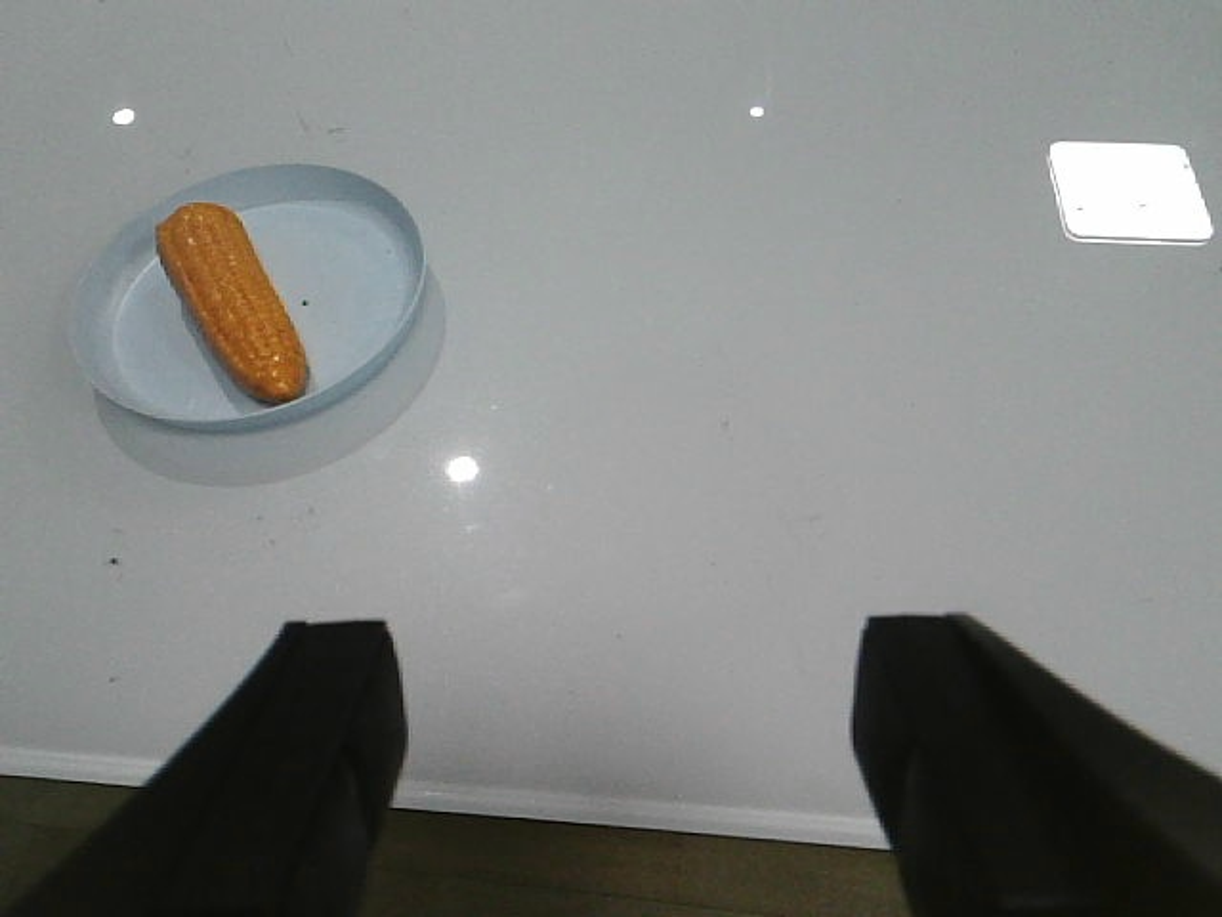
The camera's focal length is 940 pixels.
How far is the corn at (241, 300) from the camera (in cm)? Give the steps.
Physical size ≈ 3.8 cm
Edge pixels: (200, 322), (271, 285)
Size in the image = √((271 - 200)² + (322 - 285)²) = 80 px
Depth = focal length · physical size / size in the image = 940 · 3.8 / 80 = 44.6 cm
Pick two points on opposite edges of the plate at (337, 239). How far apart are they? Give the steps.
Physical size ≈ 18.2 cm
Edge pixels: (77, 357), (420, 243)
Size in the image = √((420 - 77)² + (357 - 243)²) = 361 px
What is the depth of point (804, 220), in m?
0.532
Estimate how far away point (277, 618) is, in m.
0.409
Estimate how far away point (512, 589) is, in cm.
41.1
